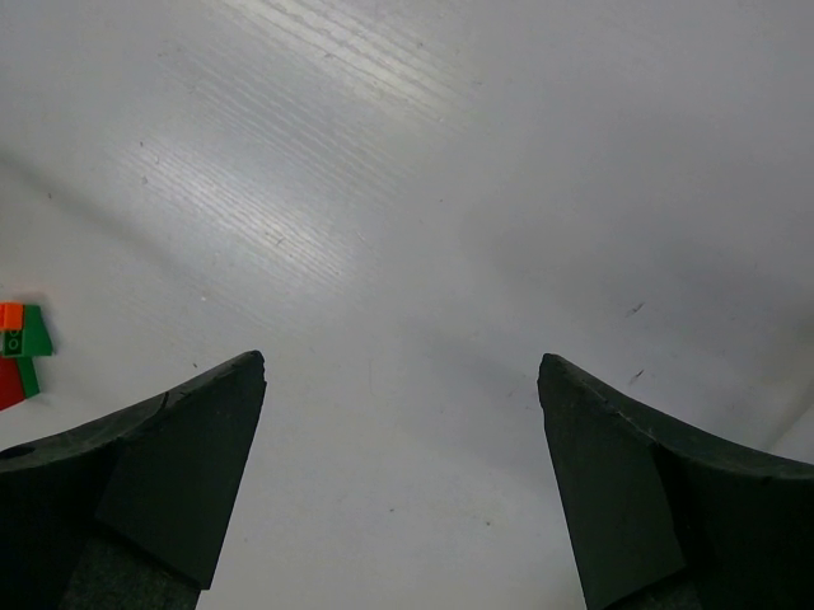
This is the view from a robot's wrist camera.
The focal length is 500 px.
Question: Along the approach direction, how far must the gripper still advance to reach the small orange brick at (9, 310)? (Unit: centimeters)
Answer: 10.1

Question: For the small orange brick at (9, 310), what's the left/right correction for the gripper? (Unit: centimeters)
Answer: left 23.9

